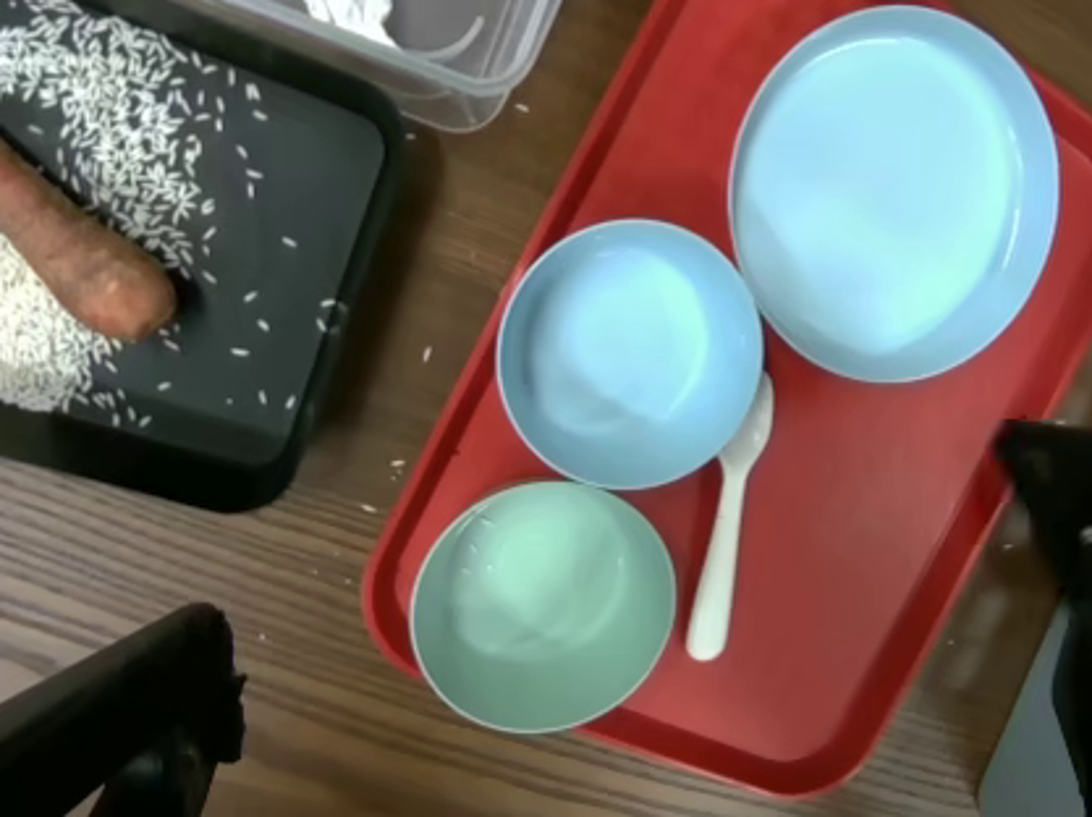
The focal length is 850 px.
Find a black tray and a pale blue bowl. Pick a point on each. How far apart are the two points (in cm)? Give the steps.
Black tray: at (210, 454), depth ≈ 37.5 cm
Pale blue bowl: at (629, 333), depth ≈ 41.1 cm
Offset across the image ≈ 19.3 cm
Depth offset = 41.1 - 37.5 = 3.6 cm
Distance = sqrt(offset across the image^2 + depth offset^2) = sqrt(19.3^2 + 3.6^2) = 19.6 cm
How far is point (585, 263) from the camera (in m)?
0.389
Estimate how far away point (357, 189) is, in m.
0.374
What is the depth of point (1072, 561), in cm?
28.5
